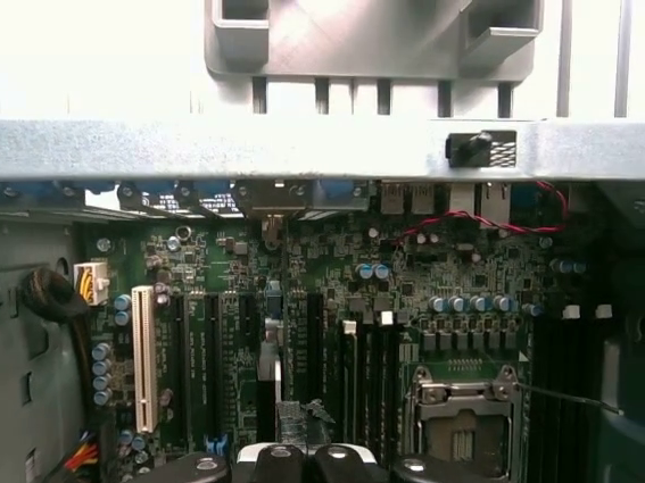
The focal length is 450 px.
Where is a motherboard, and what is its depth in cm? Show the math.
Pixel: (383, 318)
Edge pixels: (93, 330), (531, 334)
Apparent size = sqrt((531 - 93)**2 + (334 - 330)**2) = 438 px
Real size ~ 27.2 cm
Distance = focal length * real size / apparent size = 450 * 27.2 / 438 = 27.9 cm
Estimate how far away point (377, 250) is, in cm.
27.3
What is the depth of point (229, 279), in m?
0.271
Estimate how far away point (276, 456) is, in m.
0.110
